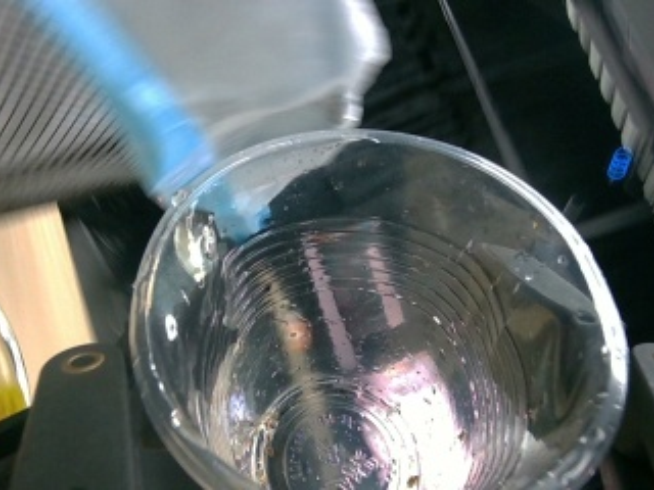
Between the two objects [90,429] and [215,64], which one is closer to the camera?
[90,429]

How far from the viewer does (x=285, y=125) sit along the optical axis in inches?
5.90

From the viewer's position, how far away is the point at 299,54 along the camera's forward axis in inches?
5.40

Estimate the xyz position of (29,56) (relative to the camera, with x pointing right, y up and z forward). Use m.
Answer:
(-0.094, 0.060, 0.136)

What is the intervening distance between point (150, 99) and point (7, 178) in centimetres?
8.7

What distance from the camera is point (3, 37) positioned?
0.13 meters

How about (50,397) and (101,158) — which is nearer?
(50,397)

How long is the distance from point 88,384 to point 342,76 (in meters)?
0.12

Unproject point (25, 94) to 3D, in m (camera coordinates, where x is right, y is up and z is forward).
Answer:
(-0.101, 0.050, 0.144)

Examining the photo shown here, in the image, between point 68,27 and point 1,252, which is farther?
point 1,252

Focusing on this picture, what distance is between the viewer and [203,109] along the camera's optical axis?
13.4cm

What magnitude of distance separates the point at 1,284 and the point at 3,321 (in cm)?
24.9

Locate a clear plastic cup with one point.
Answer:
[381, 307]

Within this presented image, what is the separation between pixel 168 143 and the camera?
0.437 ft

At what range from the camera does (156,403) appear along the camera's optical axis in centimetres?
6.6

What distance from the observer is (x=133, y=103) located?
4.79 inches

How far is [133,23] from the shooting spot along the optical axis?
11.4 centimetres

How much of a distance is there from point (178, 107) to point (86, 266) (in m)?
1.94
